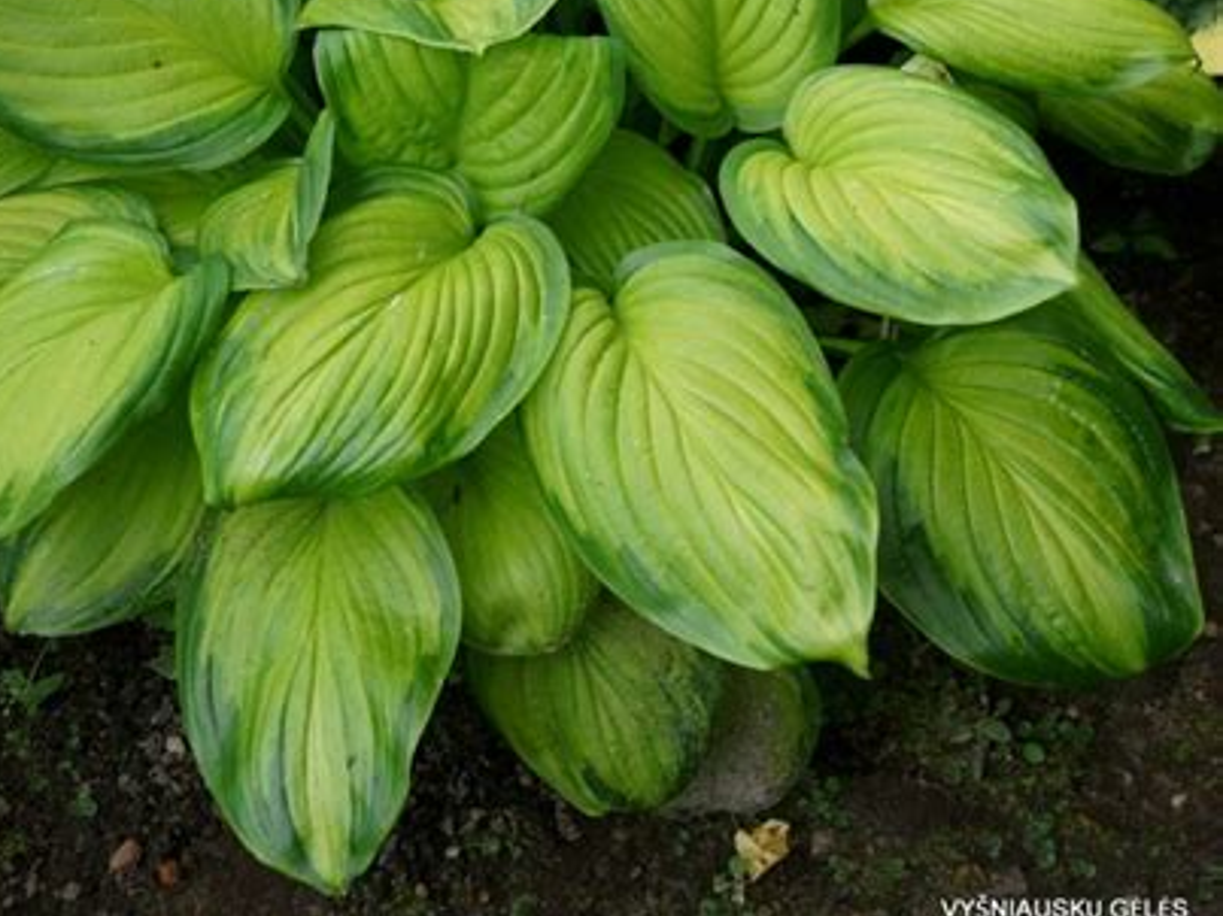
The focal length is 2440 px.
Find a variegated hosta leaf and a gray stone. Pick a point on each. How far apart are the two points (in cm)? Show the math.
Variegated hosta leaf: pixel (92, 19), depth ≈ 109.3 cm
Gray stone: pixel (754, 744), depth ≈ 114.1 cm
Gap across the image ≈ 45.1 cm
Depth gap = 114.1 - 109.3 = 4.8 cm
Distance = √(gap across the image² + depth gap²) = √(45.1² + 4.8²) = 45.4 cm
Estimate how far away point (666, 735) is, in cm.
109.2
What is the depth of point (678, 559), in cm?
97.5
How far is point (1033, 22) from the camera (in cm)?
110.1
